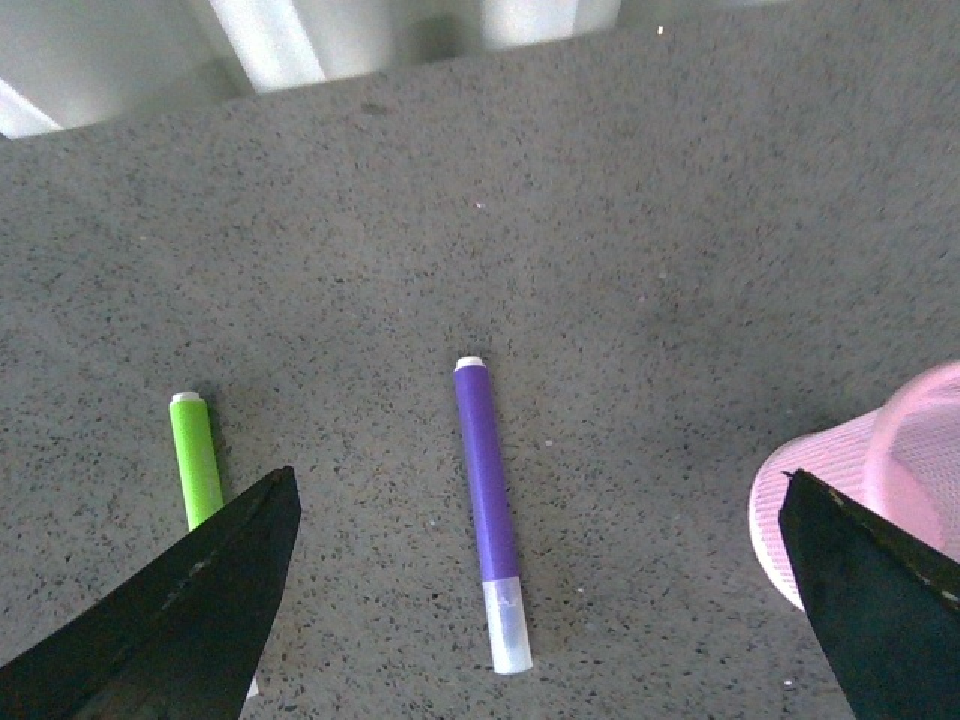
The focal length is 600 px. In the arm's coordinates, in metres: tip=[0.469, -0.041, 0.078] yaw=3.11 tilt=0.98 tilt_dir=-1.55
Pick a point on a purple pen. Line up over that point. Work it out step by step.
Purple pen: at (483, 480)
Where the gripper would land: (517, 591)
Error right in the image ~ -0.014 m
Error up in the image ~ 0.045 m
Image right, in the arm's axes = (cos(yaw), sin(yaw)) = (cos(3.11), sin(3.11)) = (-1.000, 0.032)
Image up, in the arm's axes = (-sin(yaw), cos(yaw)) = (-0.032, -1.000)
Move = error right * image right + error up * image up = -0.014 * (-1.000, 0.032) + 0.045 * (-0.032, -1.000) = (0.013, -0.045) m
Target = tip + move = (0.469, -0.041) + (0.013, -0.045) = (0.482, -0.086) m
Distance to move = sqrt(0.013**2 + (-0.045)**2) = 0.047 m
Lined up before the move (within 0.02 m)? 0.047 >= 0.02, so no
